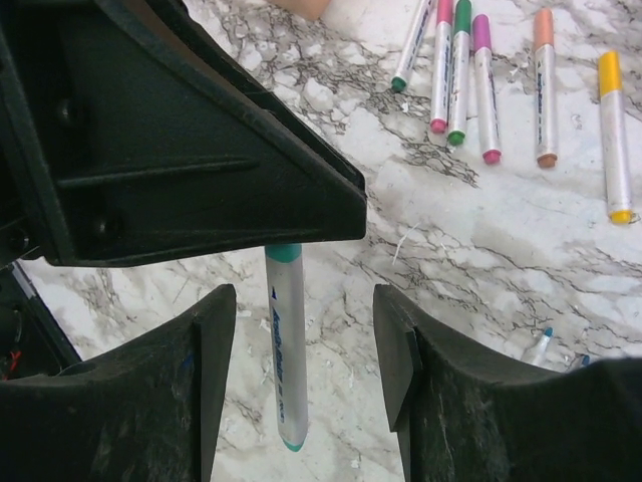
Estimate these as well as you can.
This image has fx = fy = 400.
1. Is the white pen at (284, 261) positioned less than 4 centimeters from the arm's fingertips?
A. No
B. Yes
B
